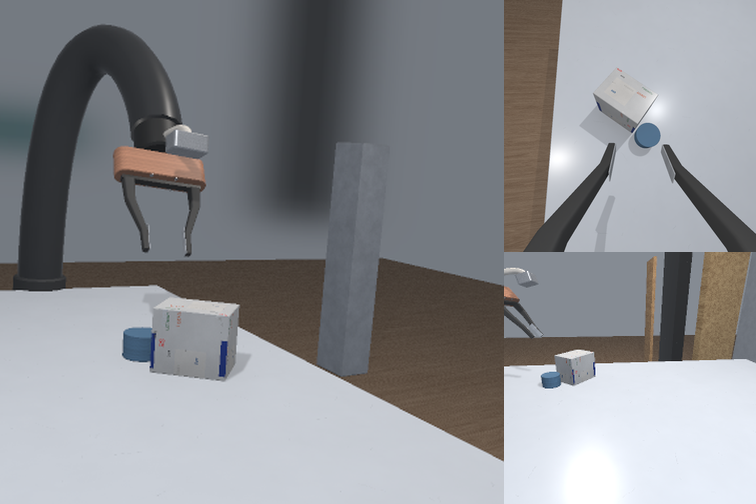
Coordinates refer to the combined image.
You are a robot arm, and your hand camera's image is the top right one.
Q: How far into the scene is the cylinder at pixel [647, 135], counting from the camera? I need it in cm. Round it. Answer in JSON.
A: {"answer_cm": 22}
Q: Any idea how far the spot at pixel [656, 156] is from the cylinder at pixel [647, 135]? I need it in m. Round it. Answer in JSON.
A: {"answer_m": 0.05}
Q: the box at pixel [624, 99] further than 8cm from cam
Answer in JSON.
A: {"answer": true}
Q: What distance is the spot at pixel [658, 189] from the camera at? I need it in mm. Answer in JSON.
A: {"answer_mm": 229}
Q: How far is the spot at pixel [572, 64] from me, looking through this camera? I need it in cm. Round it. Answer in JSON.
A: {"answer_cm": 28}
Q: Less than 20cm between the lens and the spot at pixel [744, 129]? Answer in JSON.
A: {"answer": false}
